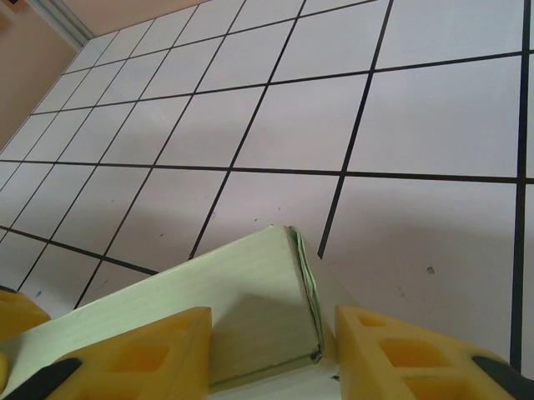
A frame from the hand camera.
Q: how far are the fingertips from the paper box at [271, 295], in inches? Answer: 0.3 in
